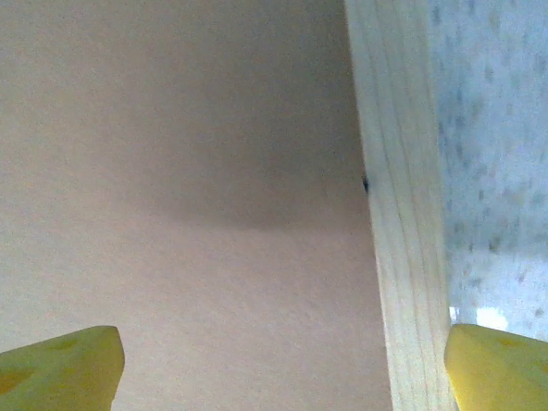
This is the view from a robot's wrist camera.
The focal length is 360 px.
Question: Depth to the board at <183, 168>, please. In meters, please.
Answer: Around 0.133m.

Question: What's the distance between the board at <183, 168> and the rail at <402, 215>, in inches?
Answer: Close to 3.0in.

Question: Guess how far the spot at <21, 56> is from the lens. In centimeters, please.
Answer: The depth is 13.8cm.

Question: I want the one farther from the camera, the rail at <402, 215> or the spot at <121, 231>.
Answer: I'd go with the spot at <121, 231>.

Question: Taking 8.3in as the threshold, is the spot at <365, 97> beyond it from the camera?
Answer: No.

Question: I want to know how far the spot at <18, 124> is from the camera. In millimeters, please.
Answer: The camera is 146mm from the spot at <18, 124>.

